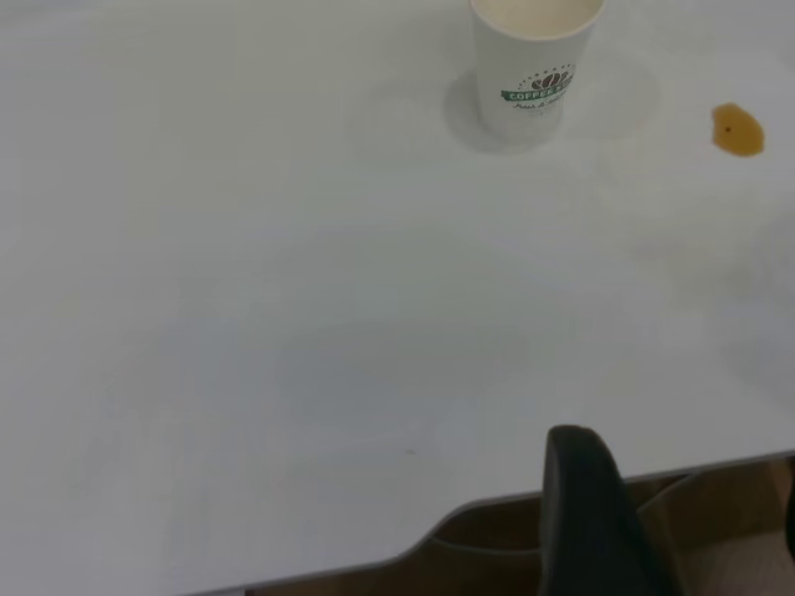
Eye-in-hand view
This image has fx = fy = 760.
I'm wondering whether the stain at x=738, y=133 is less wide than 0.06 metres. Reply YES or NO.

YES

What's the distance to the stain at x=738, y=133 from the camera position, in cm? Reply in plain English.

The stain at x=738, y=133 has a depth from the camera of 57.9 centimetres.

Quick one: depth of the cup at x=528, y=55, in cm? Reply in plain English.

The cup at x=528, y=55 lies at roughly 48.1 centimetres from the camera.

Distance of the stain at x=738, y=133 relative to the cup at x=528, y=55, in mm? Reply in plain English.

A straight line from the cup at x=528, y=55 to the stain at x=738, y=133 would be 201 millimetres long.

